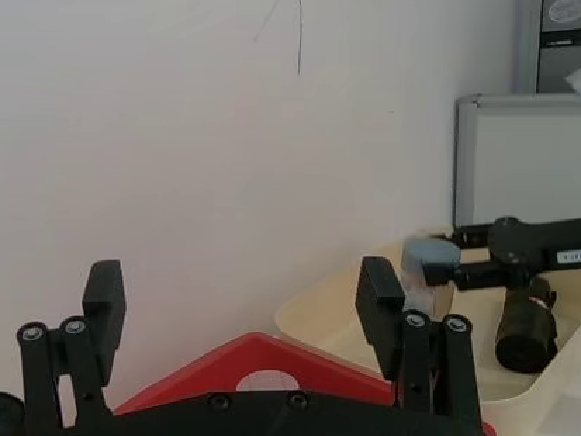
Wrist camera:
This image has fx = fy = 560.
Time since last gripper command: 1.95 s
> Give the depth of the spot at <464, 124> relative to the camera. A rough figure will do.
104 centimetres.
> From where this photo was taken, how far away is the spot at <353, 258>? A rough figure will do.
82 centimetres.
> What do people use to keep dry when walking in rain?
An umbrella or a raincoat.
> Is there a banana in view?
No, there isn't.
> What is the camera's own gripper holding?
Nothing; its jaws are open.
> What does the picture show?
A black gripper is open in front of a pale wall, with a red object and a cream tray below, where another black gripper is at a translucent container with a grey-blue top.
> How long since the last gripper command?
The last gripper command was 1.95 s ago.
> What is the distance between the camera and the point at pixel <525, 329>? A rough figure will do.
62 centimetres.
